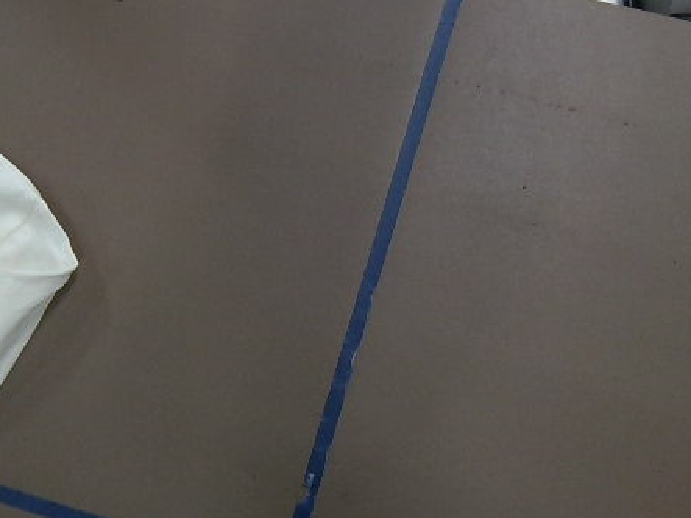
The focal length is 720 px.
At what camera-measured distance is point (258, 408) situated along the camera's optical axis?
1.411 feet

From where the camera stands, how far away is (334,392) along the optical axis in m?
0.43

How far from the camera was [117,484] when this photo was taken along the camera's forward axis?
1.390 ft

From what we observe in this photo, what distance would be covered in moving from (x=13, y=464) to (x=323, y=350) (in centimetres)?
19.7

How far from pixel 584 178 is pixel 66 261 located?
324 mm

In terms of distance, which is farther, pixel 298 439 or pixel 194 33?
pixel 194 33

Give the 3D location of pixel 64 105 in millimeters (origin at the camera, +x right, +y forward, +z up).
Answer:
(-184, 472, 101)

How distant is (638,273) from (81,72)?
37.8 centimetres

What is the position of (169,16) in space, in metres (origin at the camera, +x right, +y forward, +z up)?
(-0.118, 0.481, 0.162)

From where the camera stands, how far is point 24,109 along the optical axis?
0.47 metres

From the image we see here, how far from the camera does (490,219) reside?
0.45 metres

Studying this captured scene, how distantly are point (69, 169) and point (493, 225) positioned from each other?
27.3cm

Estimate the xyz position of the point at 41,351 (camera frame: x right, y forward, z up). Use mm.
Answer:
(-187, 441, -57)

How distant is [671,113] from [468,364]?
206mm

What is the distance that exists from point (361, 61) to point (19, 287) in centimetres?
25.5

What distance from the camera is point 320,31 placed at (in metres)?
0.47

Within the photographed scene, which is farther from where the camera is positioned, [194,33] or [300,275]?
[194,33]

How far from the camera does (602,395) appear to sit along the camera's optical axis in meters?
0.43

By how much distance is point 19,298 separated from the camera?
425mm

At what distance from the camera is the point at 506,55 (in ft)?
1.54

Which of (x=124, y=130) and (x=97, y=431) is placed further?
(x=124, y=130)
